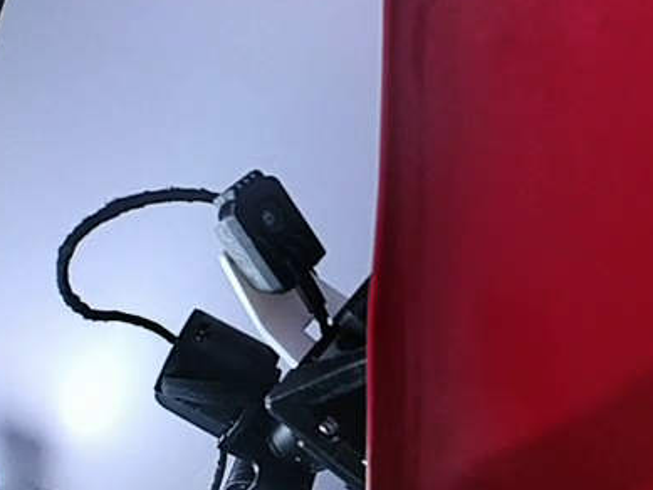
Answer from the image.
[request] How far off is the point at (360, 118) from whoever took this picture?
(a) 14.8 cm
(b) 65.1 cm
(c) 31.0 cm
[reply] b
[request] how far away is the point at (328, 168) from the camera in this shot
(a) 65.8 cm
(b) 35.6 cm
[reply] a
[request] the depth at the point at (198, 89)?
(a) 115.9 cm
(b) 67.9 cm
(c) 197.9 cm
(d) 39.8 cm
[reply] b
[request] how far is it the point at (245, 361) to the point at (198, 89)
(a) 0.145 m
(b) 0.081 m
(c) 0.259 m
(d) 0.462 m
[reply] d
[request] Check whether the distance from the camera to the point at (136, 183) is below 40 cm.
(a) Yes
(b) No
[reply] b
